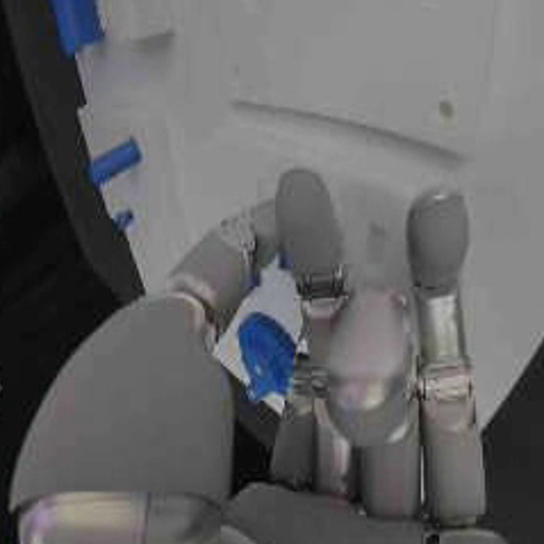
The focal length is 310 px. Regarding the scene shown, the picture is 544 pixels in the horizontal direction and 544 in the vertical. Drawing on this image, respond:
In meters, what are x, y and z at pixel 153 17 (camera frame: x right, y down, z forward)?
(-0.059, -0.106, 0.136)

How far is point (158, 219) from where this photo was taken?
0.783 ft

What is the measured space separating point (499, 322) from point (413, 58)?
3.36 inches

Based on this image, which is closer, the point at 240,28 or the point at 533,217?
the point at 533,217

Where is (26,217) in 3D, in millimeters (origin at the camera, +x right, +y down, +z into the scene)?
(-1016, -207, 1055)

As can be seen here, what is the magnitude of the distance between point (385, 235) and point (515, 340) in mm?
64

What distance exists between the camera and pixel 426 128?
0.282 feet

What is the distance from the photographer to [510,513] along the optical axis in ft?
0.486

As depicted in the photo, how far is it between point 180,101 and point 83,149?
0.839ft

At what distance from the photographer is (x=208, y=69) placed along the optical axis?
14.4 centimetres

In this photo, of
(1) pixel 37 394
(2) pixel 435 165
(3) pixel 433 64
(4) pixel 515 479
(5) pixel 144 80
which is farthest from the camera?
(1) pixel 37 394

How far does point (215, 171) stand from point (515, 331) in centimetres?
16.4

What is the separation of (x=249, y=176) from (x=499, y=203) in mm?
114

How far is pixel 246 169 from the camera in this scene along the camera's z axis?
0.520ft

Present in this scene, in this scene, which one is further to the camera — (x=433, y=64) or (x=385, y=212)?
(x=385, y=212)

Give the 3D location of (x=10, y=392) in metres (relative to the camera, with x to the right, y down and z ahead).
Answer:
(-0.857, 0.296, 0.767)

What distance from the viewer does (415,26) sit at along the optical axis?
0.074 metres

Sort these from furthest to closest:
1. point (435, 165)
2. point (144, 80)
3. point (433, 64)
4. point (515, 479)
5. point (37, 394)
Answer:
point (37, 394) > point (144, 80) > point (515, 479) > point (435, 165) > point (433, 64)

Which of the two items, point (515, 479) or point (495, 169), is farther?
point (515, 479)

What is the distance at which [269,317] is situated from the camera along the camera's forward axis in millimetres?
214

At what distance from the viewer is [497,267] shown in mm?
97

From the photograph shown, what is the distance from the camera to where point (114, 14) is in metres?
0.139

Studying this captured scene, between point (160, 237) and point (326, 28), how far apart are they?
20.0cm
